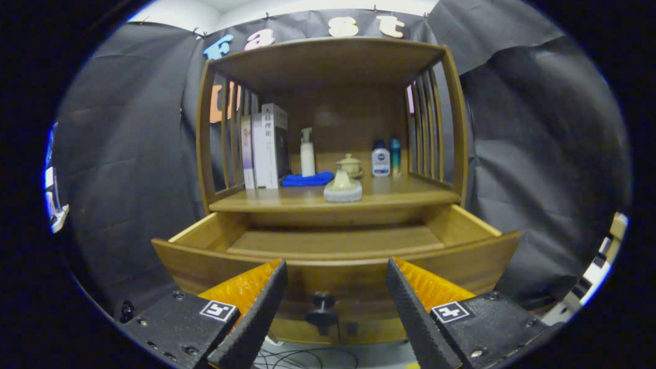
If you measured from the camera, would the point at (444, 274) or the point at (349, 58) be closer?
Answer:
The point at (444, 274) is nearer.
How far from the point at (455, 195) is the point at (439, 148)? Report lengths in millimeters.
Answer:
About 144 mm, straight-line.
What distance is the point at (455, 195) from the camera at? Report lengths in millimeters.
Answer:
Around 344 mm.
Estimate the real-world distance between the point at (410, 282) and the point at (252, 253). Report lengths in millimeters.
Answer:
My estimate is 362 mm.
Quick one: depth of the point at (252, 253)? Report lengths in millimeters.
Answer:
Maybe 382 mm.
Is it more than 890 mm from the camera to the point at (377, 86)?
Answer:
No.
